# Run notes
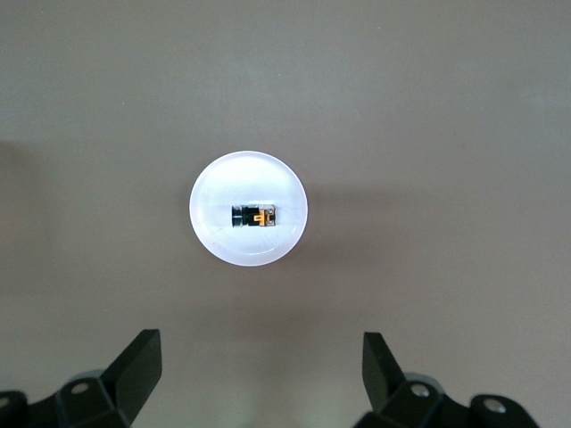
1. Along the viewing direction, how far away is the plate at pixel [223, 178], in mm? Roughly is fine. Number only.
549
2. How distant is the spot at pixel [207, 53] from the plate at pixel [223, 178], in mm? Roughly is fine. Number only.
189
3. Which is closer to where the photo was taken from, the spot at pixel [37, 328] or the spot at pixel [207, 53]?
spot at pixel [207, 53]
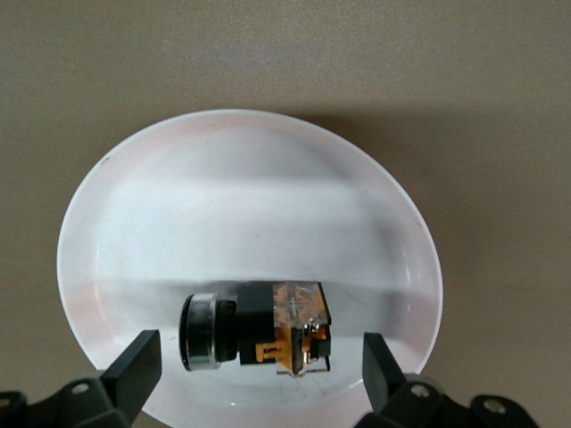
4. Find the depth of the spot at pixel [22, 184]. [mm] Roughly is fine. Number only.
177
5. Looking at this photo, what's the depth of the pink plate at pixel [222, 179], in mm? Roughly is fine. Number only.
164
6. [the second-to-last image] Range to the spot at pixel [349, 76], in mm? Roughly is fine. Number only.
522
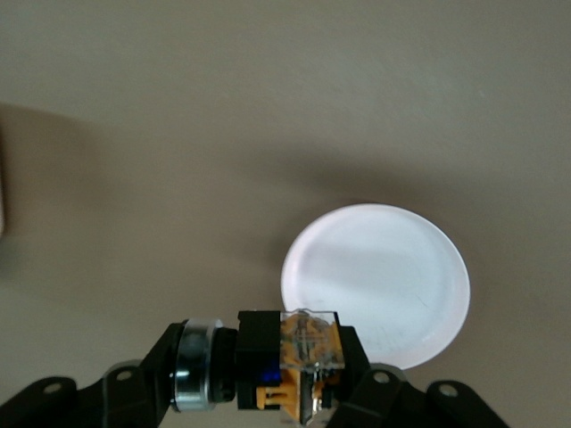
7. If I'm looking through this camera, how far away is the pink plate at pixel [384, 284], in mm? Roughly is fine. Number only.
362
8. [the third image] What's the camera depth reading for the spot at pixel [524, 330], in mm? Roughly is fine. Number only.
343
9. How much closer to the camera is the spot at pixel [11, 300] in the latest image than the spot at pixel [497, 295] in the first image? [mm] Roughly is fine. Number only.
104
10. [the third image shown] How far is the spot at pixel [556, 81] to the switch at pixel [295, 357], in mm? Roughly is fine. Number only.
322
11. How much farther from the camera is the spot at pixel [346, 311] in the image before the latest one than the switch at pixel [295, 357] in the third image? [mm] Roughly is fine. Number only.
58
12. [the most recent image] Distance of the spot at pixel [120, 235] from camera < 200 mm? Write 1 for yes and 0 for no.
0
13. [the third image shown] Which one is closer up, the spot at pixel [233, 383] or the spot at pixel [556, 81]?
spot at pixel [233, 383]
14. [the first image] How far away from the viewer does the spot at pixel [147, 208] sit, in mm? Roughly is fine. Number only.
560
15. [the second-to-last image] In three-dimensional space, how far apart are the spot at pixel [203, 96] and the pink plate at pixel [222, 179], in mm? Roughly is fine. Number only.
38
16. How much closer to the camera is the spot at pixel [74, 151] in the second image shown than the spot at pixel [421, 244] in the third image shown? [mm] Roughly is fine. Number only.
174
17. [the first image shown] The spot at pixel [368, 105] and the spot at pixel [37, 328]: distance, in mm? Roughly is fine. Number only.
678
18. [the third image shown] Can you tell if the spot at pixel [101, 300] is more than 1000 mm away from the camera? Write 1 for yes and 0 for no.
0
